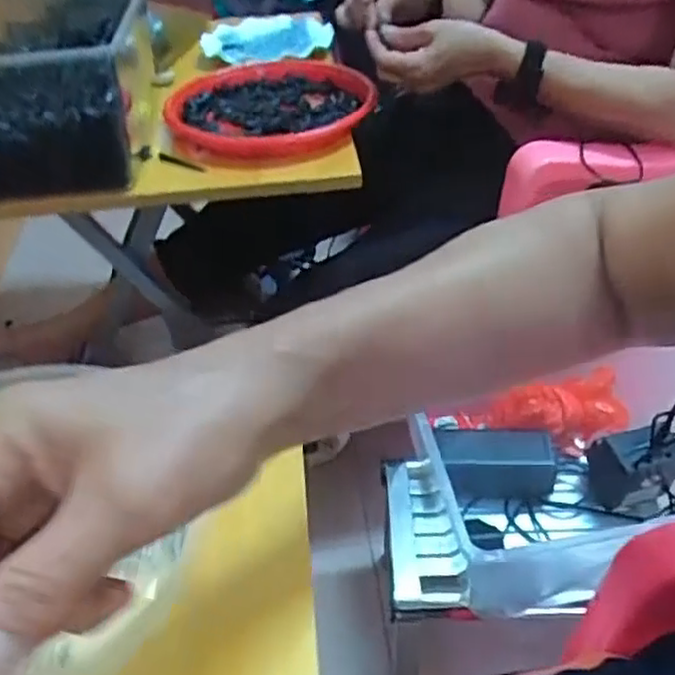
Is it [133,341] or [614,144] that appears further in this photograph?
[133,341]

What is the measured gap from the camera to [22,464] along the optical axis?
20.6 cm

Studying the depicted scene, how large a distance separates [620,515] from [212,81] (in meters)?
0.680

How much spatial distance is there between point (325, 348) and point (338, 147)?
517 millimetres

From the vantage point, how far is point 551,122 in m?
0.706

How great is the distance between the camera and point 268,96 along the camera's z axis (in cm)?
84.7

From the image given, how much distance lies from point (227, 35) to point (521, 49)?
500 mm

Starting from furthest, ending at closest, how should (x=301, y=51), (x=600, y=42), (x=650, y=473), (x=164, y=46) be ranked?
(x=164, y=46) → (x=301, y=51) → (x=600, y=42) → (x=650, y=473)

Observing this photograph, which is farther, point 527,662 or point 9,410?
point 527,662

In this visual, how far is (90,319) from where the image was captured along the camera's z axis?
44.16 inches

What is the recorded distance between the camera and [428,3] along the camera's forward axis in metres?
0.831

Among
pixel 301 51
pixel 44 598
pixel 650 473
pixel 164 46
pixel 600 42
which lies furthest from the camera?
pixel 164 46

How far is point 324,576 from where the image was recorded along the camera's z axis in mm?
895

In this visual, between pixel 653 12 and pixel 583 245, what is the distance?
1.919 feet

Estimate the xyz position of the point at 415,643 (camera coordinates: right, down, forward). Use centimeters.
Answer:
(9.2, 36.2, 82.0)

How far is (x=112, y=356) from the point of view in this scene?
1161 millimetres

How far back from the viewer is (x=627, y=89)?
70.1 cm

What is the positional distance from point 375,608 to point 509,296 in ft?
2.232

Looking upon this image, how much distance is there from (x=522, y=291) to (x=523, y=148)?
0.436m

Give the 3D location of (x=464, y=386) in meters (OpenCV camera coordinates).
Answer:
(0.058, 0.023, 0.320)

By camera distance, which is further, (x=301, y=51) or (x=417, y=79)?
(x=301, y=51)

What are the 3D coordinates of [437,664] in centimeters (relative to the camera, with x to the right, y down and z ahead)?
(11.8, 38.4, 81.6)

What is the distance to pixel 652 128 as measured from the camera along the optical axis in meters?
0.727
